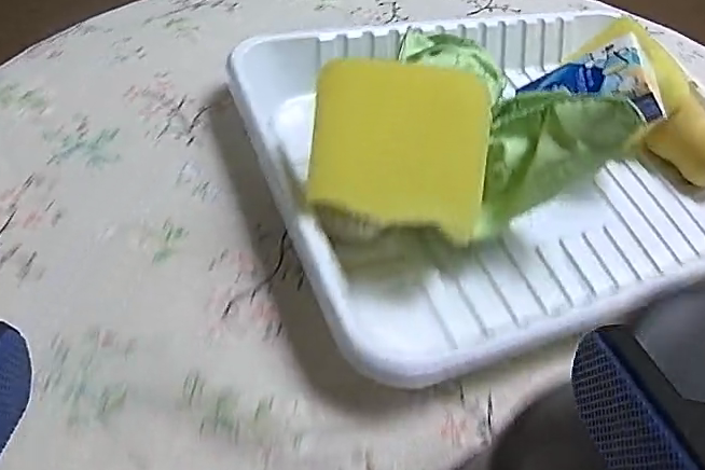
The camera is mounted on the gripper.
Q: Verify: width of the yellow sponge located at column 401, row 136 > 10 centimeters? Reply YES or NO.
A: NO.
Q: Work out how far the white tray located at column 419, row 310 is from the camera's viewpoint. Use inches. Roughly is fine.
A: Approximately 10 inches.
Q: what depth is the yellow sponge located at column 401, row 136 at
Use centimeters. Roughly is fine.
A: Approximately 24 centimeters.
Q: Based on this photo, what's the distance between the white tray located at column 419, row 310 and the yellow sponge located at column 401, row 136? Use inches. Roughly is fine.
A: Approximately 3 inches.
